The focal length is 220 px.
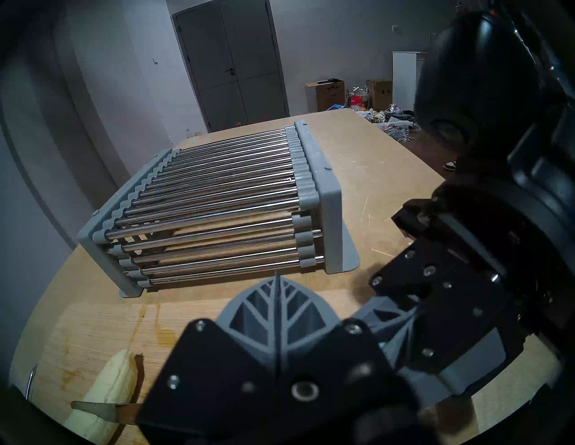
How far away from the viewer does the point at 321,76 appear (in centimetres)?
345.5

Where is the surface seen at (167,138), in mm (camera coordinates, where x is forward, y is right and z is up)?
(2288, -1258, 912)

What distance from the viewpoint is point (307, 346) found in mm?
64

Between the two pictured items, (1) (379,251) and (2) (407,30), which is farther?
(2) (407,30)

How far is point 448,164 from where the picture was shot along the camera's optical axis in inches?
65.52

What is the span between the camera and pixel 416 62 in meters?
2.519

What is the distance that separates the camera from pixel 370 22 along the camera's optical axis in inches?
113.79

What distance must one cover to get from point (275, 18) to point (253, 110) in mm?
1526

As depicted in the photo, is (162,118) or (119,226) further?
(162,118)

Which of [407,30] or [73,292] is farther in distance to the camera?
[407,30]

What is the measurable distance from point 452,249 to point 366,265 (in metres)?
0.123

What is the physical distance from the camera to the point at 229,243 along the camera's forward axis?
190 millimetres

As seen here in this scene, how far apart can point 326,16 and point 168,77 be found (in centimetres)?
259.4

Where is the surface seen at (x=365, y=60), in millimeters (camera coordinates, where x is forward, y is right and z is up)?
(3259, 1387, 2665)

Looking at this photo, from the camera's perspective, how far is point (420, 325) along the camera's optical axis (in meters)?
0.071

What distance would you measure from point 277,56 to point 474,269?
13.777ft

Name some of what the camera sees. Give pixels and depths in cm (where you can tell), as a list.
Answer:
- peeled pale banana (108,394): 10.1 cm
- knife blade (99,410)
- bamboo cutting board (93,326): 17.4 cm
- grey slatted metal rack (217,202): 18.1 cm

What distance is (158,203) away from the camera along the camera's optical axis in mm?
199
